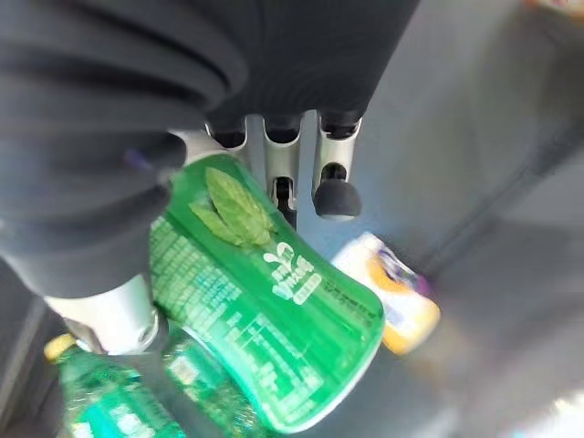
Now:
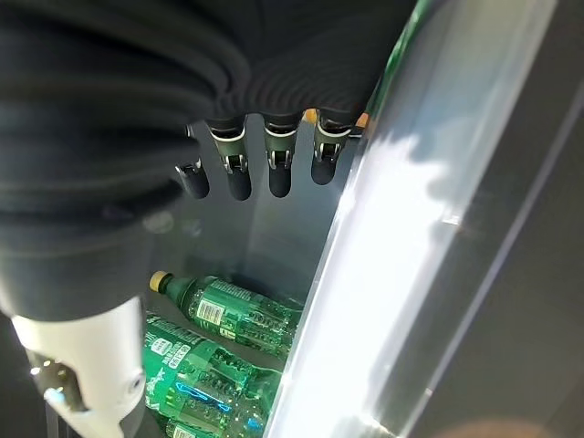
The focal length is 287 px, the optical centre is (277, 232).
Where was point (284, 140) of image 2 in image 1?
on the gripper
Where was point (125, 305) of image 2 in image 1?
on the gripper
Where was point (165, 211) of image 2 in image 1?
on the gripper
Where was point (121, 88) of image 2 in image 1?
on the gripper
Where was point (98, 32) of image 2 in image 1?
on the gripper
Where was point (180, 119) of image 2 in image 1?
on the gripper
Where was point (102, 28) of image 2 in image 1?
on the gripper
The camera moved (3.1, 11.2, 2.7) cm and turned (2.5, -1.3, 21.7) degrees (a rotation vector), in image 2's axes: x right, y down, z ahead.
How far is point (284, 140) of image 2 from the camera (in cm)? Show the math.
In image 1: it moves with the camera, so can't triangulate
Depth ≈ 13.5 cm
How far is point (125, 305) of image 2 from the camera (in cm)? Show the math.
In image 1: it moves with the camera, so can't triangulate
Depth ≈ 6.1 cm
